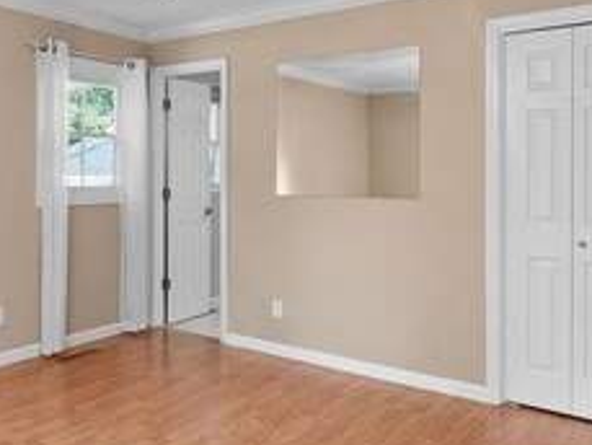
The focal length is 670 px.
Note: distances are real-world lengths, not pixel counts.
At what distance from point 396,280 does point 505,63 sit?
1478 millimetres

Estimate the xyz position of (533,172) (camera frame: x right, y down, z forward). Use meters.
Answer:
(1.26, -0.32, 4.39)

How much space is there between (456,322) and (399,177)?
3.43 meters

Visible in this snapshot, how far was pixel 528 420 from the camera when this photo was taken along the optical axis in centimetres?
428

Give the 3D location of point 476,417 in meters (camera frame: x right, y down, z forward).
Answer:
(0.89, 1.05, 4.24)

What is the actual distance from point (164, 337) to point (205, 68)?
2209 mm

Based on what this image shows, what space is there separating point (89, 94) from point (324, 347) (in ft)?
8.43

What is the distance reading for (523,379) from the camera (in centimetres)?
449

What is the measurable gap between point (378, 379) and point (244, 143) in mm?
1875

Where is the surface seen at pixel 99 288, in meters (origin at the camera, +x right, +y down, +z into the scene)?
(-1.58, 0.53, 5.18)

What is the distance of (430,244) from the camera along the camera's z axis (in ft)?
15.2

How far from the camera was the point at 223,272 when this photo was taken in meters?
5.33

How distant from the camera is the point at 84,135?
16.2 feet

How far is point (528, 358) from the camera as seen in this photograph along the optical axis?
448 cm

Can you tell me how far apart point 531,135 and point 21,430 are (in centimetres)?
330

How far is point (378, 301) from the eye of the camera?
4.80m

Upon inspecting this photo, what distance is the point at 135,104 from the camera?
5328 millimetres

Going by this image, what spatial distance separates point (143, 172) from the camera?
5393 millimetres
